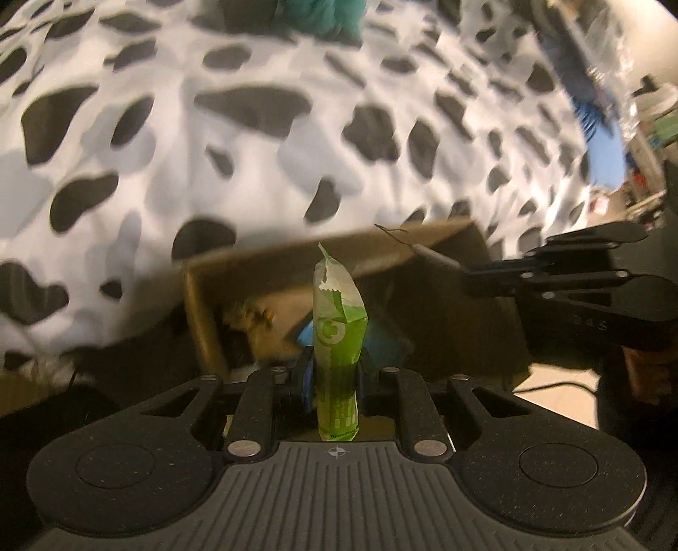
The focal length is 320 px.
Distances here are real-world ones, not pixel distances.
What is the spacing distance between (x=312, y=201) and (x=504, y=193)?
28.4 cm

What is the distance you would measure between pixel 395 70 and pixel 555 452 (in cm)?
42.2

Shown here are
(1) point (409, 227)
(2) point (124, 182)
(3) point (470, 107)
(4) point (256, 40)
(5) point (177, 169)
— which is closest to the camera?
(2) point (124, 182)

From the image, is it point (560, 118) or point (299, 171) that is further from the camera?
point (560, 118)

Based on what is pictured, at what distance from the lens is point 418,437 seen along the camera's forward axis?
6.3 cm

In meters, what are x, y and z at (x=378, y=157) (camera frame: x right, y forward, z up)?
(0.040, 0.283, 0.120)

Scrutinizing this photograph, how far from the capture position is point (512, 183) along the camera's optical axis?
0.38 metres

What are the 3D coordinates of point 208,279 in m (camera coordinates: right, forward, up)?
(-0.085, 0.196, 0.003)

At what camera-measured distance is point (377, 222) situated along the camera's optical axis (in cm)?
28.8

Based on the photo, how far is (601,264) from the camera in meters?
0.14

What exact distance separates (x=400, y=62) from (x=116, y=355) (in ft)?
1.58

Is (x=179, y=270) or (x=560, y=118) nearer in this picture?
(x=179, y=270)

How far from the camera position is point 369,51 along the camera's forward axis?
1.110 feet

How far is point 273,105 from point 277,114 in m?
0.01

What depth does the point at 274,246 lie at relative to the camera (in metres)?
0.20

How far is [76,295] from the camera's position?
0.18m

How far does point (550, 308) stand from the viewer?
12.9 centimetres

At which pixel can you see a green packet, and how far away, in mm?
(336, 339), 119 mm

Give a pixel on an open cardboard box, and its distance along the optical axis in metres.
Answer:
(198, 321), 0.167 metres
